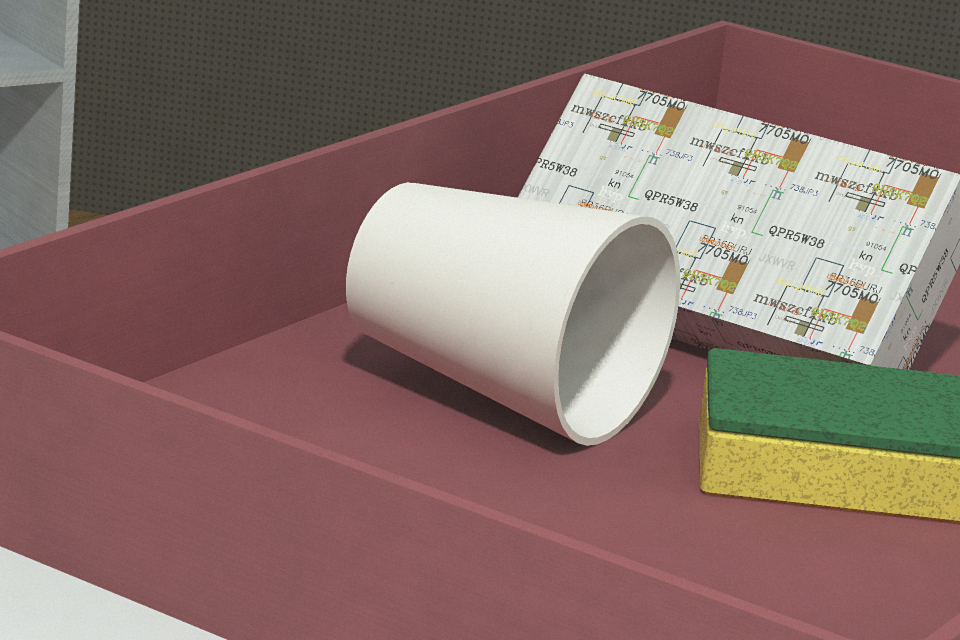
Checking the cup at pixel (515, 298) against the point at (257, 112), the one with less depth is the cup at pixel (515, 298).
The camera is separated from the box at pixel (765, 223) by 48 inches.
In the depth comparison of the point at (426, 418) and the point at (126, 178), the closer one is the point at (426, 418).
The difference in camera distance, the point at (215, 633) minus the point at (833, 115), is -20 inches.
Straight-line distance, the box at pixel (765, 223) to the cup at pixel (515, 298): 6 inches.
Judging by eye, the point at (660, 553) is 41 inches from the camera.
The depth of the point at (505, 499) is 43 inches.
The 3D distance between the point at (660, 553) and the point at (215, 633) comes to 7 inches.
